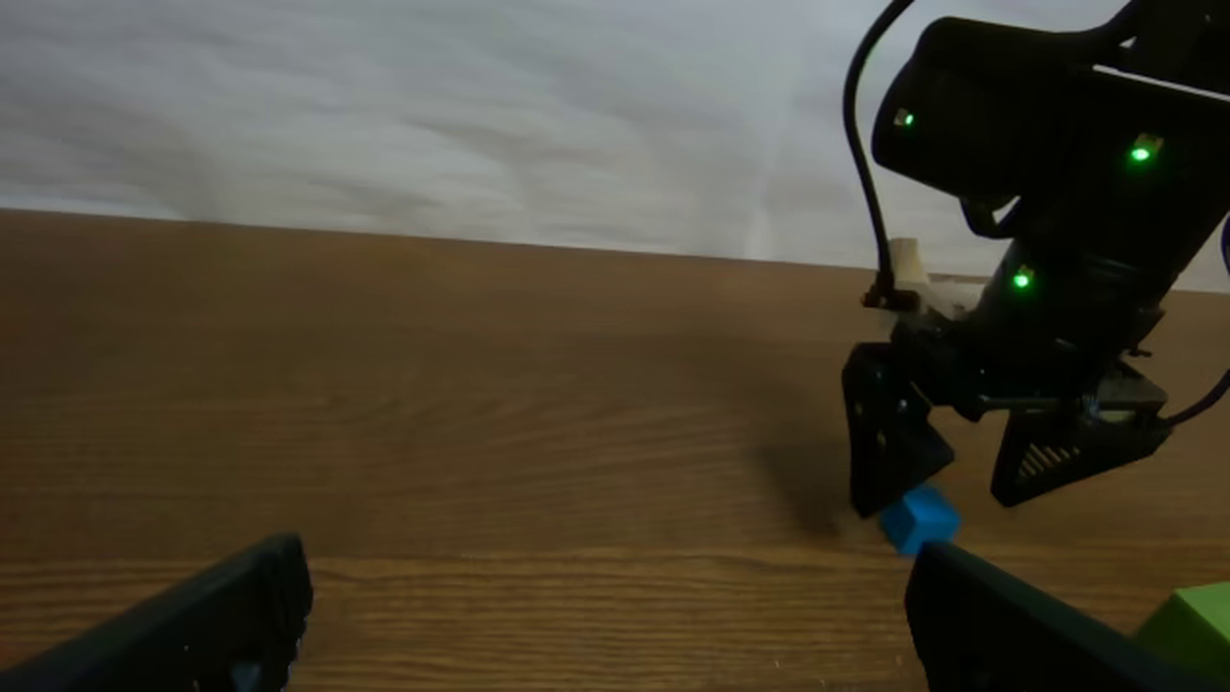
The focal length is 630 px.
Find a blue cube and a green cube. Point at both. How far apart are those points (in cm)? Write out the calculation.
Blue cube: at (923, 519), depth ≈ 33.5 cm
Green cube: at (1198, 625), depth ≈ 21.5 cm
Difference in the image plane ≈ 3.3 cm
Depth difference = 33.5 - 21.5 = 12.0 cm
Total distance = √(difference in the image plane² + depth difference²) = √(3.3² + 12.0²) = 12.4 cm
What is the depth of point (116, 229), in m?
0.546
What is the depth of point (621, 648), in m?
0.276
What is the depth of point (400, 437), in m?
0.372
